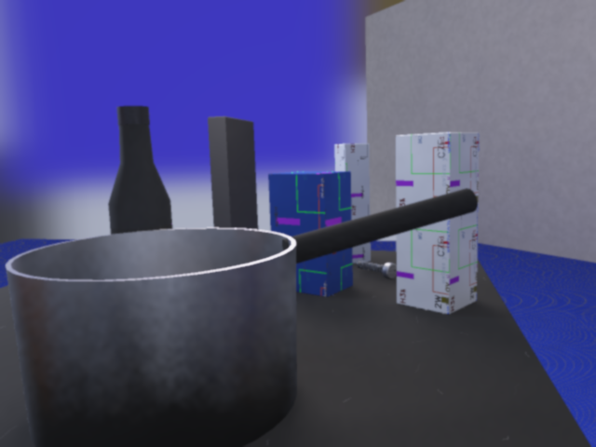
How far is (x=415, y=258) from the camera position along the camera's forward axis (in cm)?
57.7

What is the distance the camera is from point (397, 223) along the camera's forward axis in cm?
41.5

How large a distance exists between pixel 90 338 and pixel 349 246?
0.208 metres

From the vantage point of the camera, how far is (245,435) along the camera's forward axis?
1.038ft

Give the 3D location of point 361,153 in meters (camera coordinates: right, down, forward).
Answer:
(0.102, -0.113, 0.811)

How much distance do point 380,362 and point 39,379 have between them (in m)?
0.263

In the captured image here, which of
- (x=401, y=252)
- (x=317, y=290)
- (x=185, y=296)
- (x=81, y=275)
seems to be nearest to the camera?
(x=185, y=296)

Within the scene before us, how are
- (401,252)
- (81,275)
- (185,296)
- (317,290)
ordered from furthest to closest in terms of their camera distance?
(317,290), (401,252), (81,275), (185,296)

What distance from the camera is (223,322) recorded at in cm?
29.7

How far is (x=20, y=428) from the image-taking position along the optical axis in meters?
0.346

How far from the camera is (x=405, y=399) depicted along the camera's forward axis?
0.370 meters

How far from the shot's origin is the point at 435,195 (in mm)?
550

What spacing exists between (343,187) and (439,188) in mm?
145

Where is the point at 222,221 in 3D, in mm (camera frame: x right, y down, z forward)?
(-307, -9, 2040)

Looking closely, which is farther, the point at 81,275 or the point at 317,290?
the point at 317,290

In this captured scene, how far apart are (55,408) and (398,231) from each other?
276 millimetres

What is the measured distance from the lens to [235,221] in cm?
208.4

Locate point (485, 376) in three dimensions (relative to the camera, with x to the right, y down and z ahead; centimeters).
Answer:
(14.9, 12.2, 40.2)

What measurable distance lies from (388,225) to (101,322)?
233 mm

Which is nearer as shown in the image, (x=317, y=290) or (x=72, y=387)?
(x=72, y=387)

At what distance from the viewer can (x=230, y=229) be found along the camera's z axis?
0.461m

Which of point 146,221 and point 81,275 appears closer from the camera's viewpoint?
point 81,275

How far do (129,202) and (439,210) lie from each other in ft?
0.926
